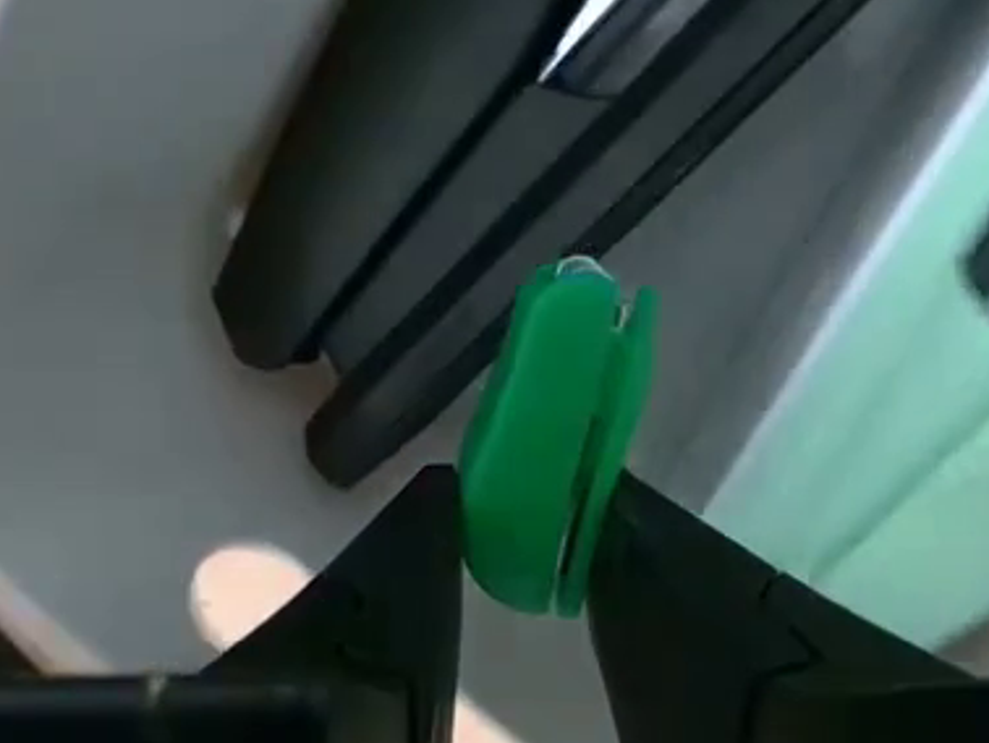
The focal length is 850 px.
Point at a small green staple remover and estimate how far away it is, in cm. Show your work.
Position in the image: (550, 432)
Edges: (498, 599), (604, 270)
Size in the image = √((604 − 498)² + (599 − 270)²) = 346 px
Real size ≈ 3.8 cm
Distance from the camera = focal length × real size ÷ size in the image = 850 × 3.8 ÷ 346 = 9.3 cm
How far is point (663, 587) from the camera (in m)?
0.075
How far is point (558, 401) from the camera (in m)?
0.093
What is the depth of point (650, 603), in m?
0.079
